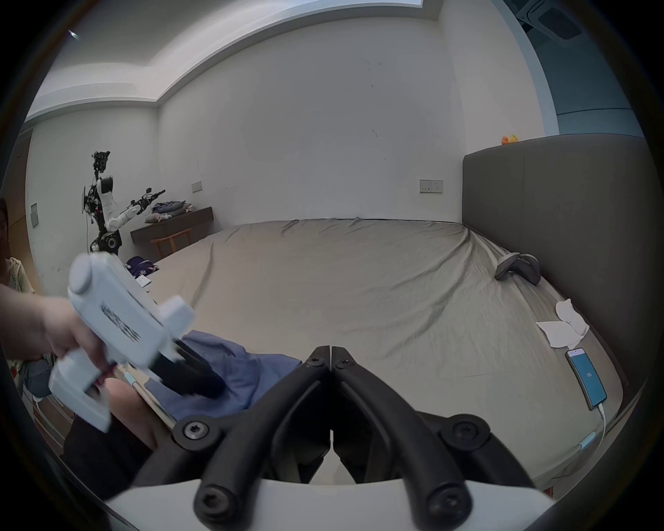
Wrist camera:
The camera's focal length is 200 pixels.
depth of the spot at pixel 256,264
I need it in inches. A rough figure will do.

Roughly 30 in from the viewpoint.

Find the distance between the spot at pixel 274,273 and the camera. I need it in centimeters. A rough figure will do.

Approximately 67 cm.

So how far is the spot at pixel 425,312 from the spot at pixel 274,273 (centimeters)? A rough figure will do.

roughly 49 cm

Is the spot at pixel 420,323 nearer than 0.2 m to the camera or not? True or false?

false

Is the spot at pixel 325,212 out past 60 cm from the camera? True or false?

true

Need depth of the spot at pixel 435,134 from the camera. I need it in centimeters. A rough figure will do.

The depth is 106 cm.

